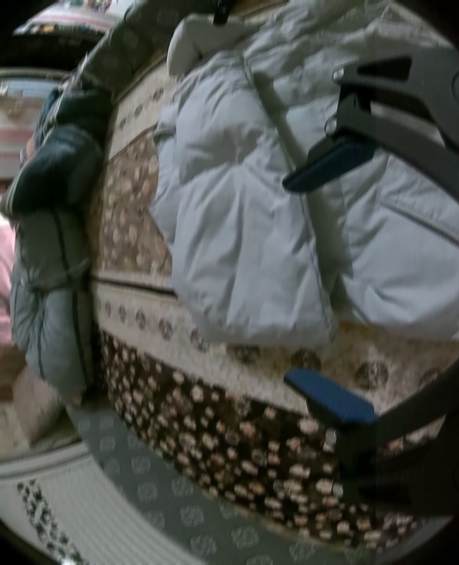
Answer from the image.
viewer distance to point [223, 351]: 37.8 cm
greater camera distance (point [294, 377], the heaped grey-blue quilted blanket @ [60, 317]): the heaped grey-blue quilted blanket @ [60, 317]
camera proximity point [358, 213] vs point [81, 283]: point [358, 213]
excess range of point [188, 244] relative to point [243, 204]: 4.0 cm
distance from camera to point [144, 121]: 47.3 cm
